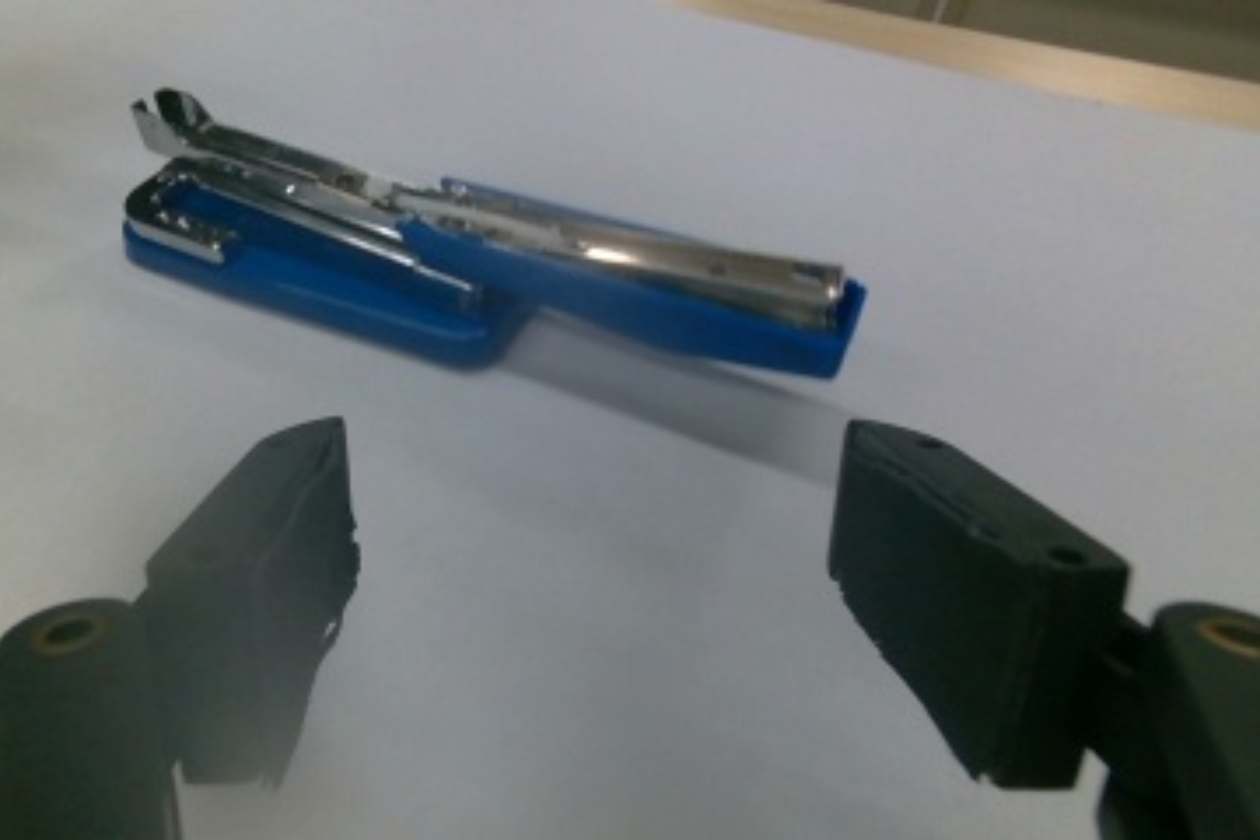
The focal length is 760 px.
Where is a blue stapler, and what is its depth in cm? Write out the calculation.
Position in the image: (425, 267)
Endpoints: (455, 365), (501, 193)
Size in the image = sqrt((501 - 455)**2 + (365 - 193)**2) = 178 px
Physical size ~ 4.7 cm
Depth = focal length * physical size / size in the image = 760 * 4.7 / 178 = 20.1 cm
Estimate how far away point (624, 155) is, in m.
0.272
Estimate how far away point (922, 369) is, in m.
0.200
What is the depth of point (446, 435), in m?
0.190
